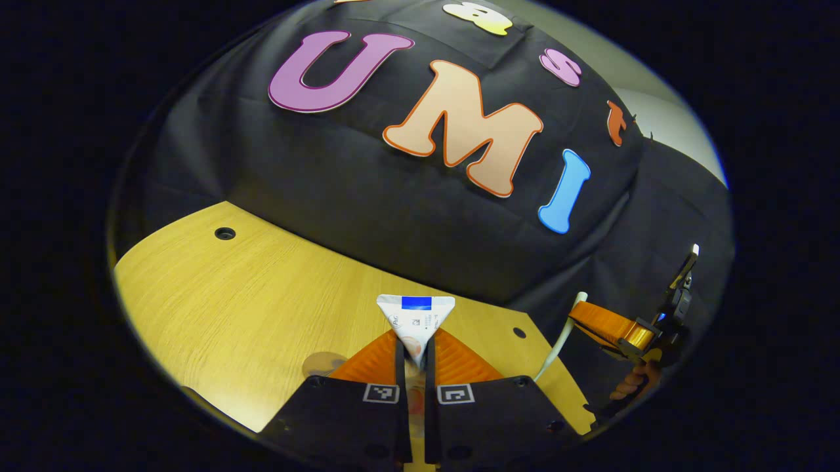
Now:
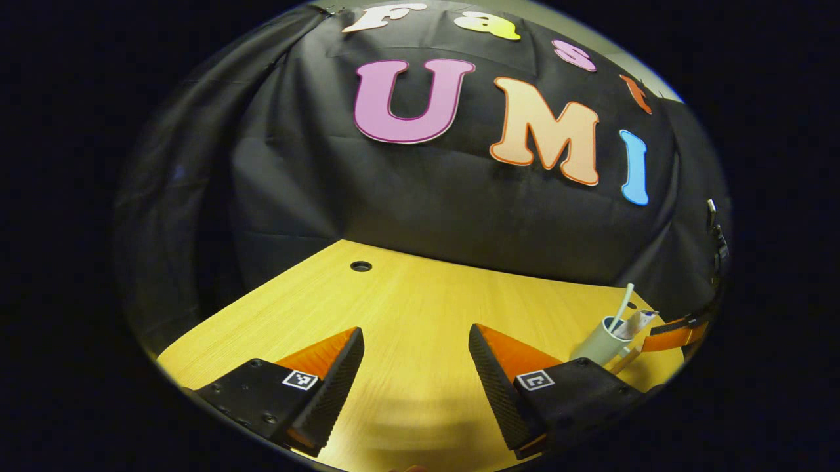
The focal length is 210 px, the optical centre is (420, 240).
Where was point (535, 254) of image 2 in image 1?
[411, 254]
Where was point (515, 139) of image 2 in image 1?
[419, 125]
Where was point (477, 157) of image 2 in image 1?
[372, 138]
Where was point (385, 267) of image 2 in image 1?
[248, 238]
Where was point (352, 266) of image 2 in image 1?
[217, 232]
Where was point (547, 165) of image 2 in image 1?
[449, 162]
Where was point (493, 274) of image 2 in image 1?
[357, 268]
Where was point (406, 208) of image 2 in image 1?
[283, 182]
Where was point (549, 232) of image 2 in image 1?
[433, 235]
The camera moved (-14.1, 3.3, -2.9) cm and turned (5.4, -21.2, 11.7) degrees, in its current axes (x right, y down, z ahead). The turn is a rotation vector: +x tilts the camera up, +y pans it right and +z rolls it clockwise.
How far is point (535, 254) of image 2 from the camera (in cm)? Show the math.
Same point in image 1: (411, 254)
Lens distortion: too large to triangulate
Depth ≈ 54.1 cm
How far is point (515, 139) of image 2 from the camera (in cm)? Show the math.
Same point in image 1: (419, 125)
Lens distortion: too large to triangulate
Depth ≈ 42.9 cm
